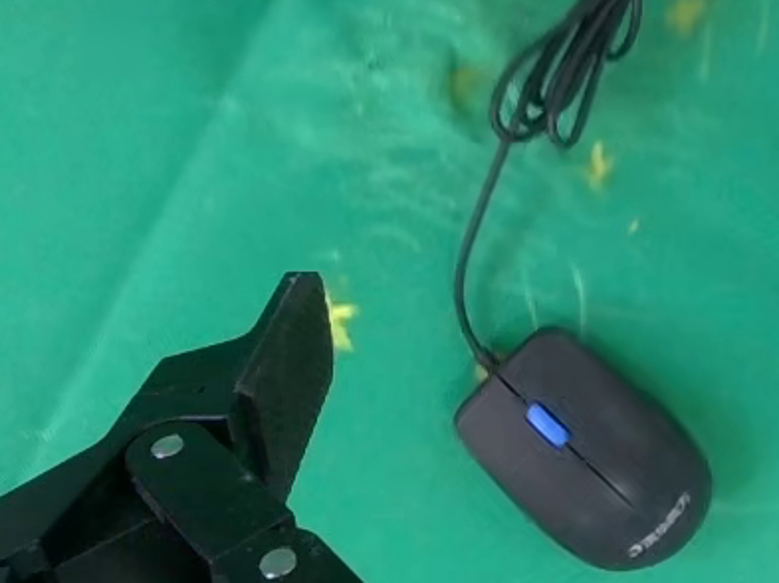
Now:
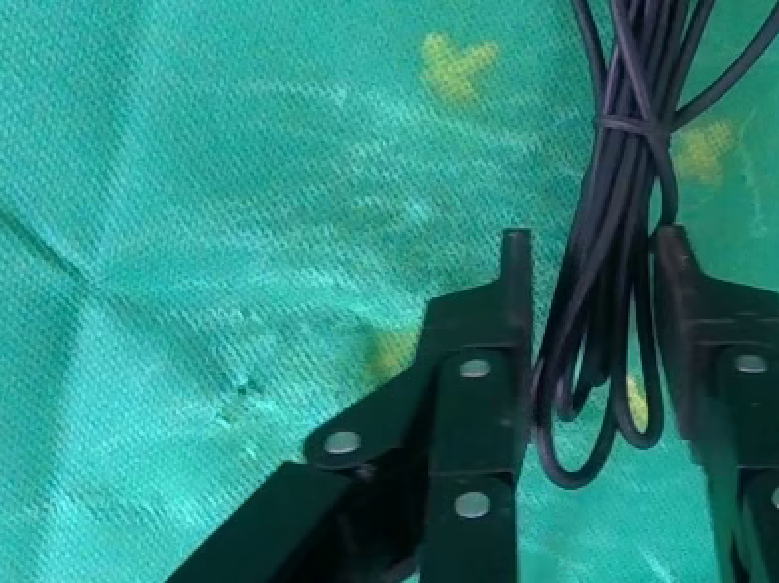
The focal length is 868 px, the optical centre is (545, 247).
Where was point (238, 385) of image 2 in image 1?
[368, 62]
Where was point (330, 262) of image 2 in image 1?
[449, 0]
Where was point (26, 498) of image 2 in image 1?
[208, 92]
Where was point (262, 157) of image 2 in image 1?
out of view
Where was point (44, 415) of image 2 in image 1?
[241, 40]
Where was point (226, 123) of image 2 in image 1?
out of view
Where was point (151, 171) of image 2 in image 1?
out of view
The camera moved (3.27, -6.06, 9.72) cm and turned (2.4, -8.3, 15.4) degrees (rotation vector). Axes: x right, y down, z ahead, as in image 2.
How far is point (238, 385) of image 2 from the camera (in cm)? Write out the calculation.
Same point in image 1: (368, 62)
Lens distortion: small
With the camera's turn undone = (368, 62) rotated by (-2.4, 8.3, -15.4) degrees = (459, 138)
Disparity in y = 138 - 385 = -247 px
Pixels from centre = 138 - 247 = -109 px
Depth = (focal length · move down - pixels from centre · move ahead) / disparity = (868 · (-6.06) - (-109) · 9.72) / (-247) = (-5260.08 - (-1059.48)) / (-247) = -4200.6 / (-247) = 17.0 cm
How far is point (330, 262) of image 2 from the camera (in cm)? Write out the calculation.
Same point in image 1: (449, 0)
Lens distortion: small
With the camera's turn undone = (449, 0) rotated by (-2.4, 8.3, -15.4) degrees = (518, 58)
Disparity in y = 58 - 262 = -204 px
Pixels from centre = 58 - 247 = -189 px
Depth = (focal length · move down - pixels from centre · move ahead) / disparity = (868 · (-6.06) - (-189) · 9.72) / (-204) = (-5260.08 - (-1837.08)) / (-204) = -3423 / (-204) = 16.8 cm
